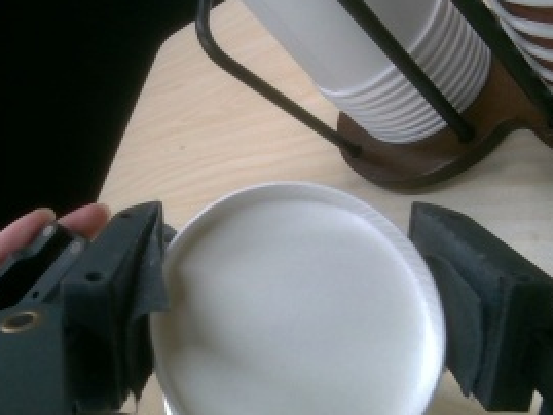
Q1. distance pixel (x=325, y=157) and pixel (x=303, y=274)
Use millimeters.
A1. 219 mm

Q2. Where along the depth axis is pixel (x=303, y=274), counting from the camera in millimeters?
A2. 88 mm

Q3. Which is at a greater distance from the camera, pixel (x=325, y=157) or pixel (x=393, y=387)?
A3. Pixel (x=325, y=157)

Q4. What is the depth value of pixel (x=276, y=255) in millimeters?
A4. 89 mm

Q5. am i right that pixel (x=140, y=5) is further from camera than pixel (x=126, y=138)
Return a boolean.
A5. True

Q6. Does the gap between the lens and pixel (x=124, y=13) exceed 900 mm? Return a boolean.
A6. True

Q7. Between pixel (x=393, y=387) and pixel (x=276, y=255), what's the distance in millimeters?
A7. 31 mm

